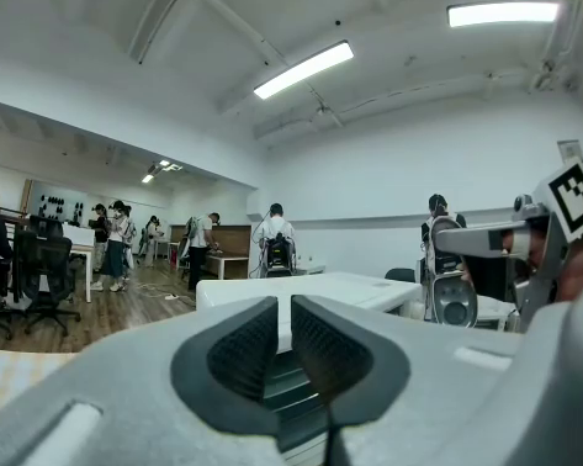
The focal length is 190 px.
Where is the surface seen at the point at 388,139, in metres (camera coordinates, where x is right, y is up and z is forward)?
(1.443, 1.325, 2.321)

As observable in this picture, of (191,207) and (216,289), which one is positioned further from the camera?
(191,207)

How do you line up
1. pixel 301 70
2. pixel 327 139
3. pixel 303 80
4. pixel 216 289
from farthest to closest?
pixel 327 139 > pixel 303 80 > pixel 301 70 > pixel 216 289

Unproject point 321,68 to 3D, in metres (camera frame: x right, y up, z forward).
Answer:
(0.312, 1.630, 1.413)

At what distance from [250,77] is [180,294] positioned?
379.4 cm

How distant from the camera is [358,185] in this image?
2.633 m

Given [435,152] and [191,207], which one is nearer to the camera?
[435,152]

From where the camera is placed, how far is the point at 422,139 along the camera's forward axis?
204.5 cm

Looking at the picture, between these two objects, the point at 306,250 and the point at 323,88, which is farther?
the point at 306,250

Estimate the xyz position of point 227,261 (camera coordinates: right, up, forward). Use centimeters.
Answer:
(-150.8, -70.8, 427.1)

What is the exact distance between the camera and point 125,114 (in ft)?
5.126

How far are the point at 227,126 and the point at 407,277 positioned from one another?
3.703m

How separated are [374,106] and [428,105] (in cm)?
81.2

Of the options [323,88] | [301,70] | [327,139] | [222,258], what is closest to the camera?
[301,70]

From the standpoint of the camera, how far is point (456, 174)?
5.961 ft

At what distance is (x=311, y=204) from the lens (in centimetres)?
312.1

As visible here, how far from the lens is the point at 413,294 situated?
34.9cm

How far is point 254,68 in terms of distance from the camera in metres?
1.952

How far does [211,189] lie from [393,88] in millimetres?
4769

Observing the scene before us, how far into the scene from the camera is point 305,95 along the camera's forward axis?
7.774 feet

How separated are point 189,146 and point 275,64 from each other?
1736 millimetres

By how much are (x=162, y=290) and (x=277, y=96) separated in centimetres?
395.2

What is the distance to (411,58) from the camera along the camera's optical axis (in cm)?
146.9
